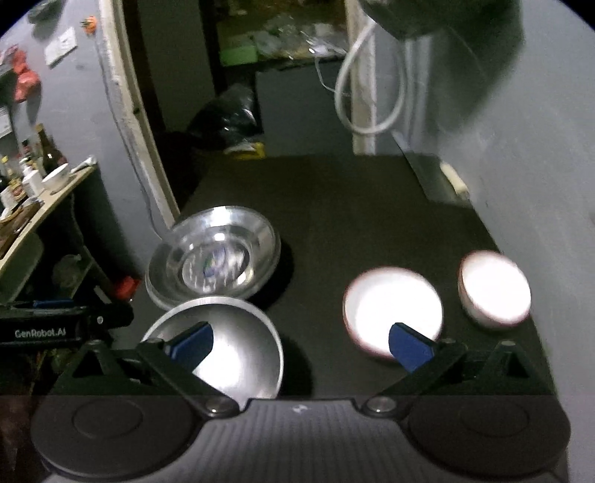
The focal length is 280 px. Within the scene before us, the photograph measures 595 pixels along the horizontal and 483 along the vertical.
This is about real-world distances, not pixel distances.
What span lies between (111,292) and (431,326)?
1.325 metres

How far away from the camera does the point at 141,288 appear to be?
308mm

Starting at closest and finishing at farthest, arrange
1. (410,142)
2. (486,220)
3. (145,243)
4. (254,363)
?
(254,363) → (486,220) → (410,142) → (145,243)

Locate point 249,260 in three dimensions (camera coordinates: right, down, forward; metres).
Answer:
(-0.060, 0.001, 0.309)

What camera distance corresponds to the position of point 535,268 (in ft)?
0.743

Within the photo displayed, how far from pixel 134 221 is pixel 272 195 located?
0.820m

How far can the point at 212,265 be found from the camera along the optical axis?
1.031ft

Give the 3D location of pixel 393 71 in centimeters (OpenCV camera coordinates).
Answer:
(23.4, -48.3, 56.1)

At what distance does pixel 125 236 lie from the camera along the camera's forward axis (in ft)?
3.297

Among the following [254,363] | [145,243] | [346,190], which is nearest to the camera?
[254,363]

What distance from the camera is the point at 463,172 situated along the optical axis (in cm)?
39.1

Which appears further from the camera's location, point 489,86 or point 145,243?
point 145,243

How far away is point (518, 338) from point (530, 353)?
0.85 inches

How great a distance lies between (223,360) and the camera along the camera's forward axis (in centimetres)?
21.9

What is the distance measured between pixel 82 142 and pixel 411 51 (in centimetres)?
108.4

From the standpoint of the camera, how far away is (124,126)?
68.5cm

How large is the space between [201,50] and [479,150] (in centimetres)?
185.8

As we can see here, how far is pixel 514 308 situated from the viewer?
0.652 ft

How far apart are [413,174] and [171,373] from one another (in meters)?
0.482

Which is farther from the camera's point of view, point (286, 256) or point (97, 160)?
point (97, 160)

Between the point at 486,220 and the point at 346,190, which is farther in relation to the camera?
the point at 346,190

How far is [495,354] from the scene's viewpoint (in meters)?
0.071

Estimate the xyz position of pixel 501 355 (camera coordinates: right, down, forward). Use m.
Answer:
(0.066, 0.032, 0.070)
